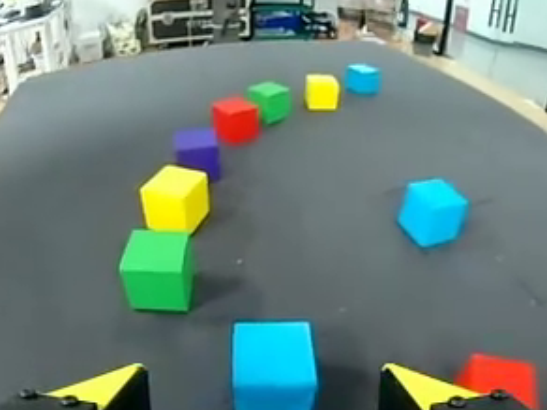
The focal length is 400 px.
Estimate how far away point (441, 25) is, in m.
3.817
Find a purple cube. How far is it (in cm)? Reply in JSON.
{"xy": [197, 148], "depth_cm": 26.6}
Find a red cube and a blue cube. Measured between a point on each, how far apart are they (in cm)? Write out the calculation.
Red cube: at (484, 375), depth ≈ 13.2 cm
Blue cube: at (276, 382), depth ≈ 13.1 cm
Difference in the image plane ≈ 8.1 cm
Depth difference = 13.2 − 13.1 = 0.1 cm
Distance = √(difference in the image plane² + depth difference²) = √(8.1² + 0.1²) = 8.1 cm
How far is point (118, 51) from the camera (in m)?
3.230
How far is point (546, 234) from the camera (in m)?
0.255
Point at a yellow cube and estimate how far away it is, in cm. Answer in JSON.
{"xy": [177, 191], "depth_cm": 22.0}
